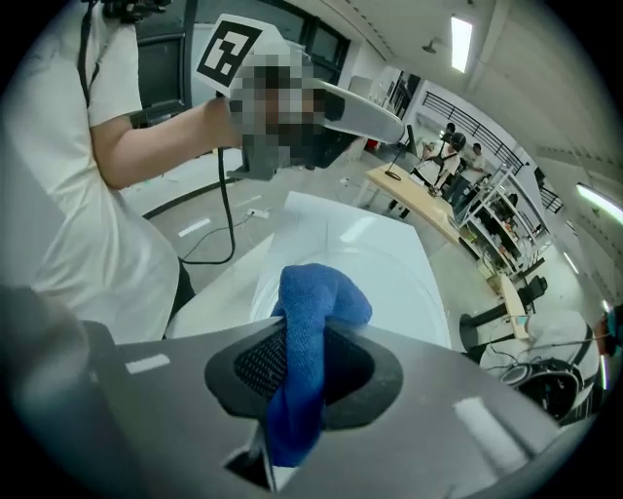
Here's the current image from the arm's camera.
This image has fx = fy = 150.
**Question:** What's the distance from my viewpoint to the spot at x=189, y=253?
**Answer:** 114 centimeters

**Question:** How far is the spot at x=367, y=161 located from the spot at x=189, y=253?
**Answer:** 400 centimeters

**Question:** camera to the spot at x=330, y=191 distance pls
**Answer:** 221 centimeters

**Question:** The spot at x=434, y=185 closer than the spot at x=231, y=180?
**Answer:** yes

